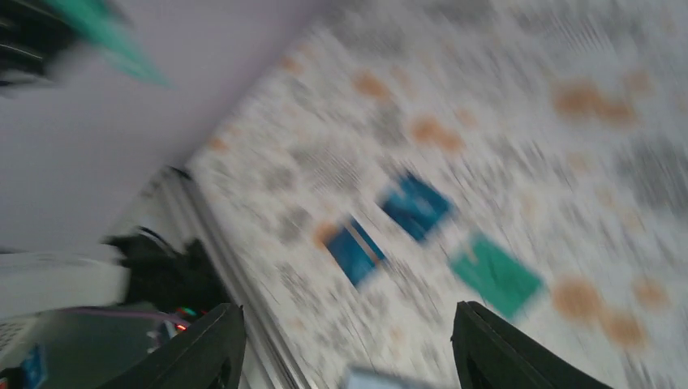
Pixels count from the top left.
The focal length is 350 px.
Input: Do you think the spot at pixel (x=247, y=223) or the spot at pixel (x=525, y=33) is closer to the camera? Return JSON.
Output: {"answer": "spot at pixel (x=525, y=33)"}
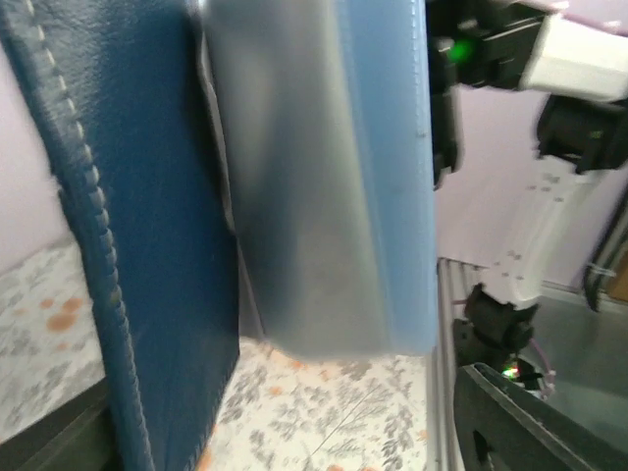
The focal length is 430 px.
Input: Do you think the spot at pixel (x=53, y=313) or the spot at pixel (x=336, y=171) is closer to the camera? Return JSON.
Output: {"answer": "spot at pixel (x=336, y=171)"}
